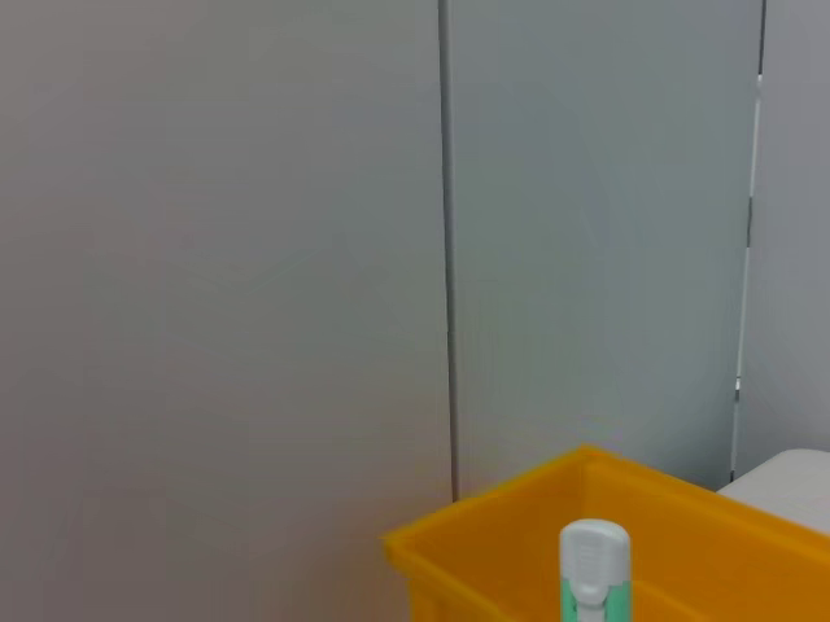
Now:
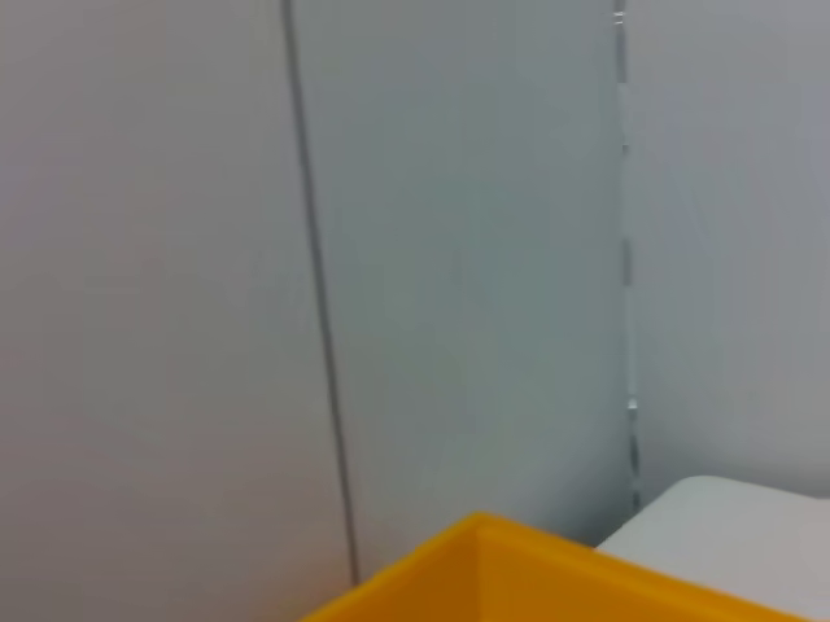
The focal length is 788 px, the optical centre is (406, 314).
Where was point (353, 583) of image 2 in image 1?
[449, 506]
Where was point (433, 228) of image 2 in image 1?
[561, 157]
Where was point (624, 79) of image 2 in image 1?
[767, 24]
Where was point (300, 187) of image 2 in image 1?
[436, 96]
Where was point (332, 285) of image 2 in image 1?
[457, 203]
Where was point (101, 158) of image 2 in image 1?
[254, 40]
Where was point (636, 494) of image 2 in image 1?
[728, 464]
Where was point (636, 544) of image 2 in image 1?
hidden
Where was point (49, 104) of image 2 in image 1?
out of view
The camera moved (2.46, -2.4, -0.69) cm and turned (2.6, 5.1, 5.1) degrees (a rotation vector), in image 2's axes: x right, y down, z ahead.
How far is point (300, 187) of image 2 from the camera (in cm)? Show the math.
Same point in image 1: (436, 96)
Lens distortion: small
Without the rotation = (436, 96) rotated by (-2.6, -5.1, -5.1) degrees = (348, 135)
Parallax in y = 135 - 187 = -52 px
Pixels from centre = 135 - 314 = -179 px
Depth = (focal length × move down - pixels from centre × move ahead) / parallax = (788 × (-2.4) - (-179) × (-0.69)) / (-52) = (-1891.2 - 123.51) / (-52) = -2014.71 / (-52) = 38.7 cm
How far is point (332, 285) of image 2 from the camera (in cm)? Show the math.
Same point in image 1: (457, 203)
Lens distortion: small
Without the rotation = (457, 203) rotated by (-2.6, -5.1, -5.1) degrees = (378, 238)
Parallax in y = 238 - 285 = -47 px
Pixels from centre = 238 - 314 = -76 px
Depth = (focal length × move down - pixels from centre × move ahead) / parallax = (788 × (-2.4) - (-76) × (-0.69)) / (-47) = (-1891.2 - 52.44) / (-47) = -1943.64 / (-47) = 41.4 cm
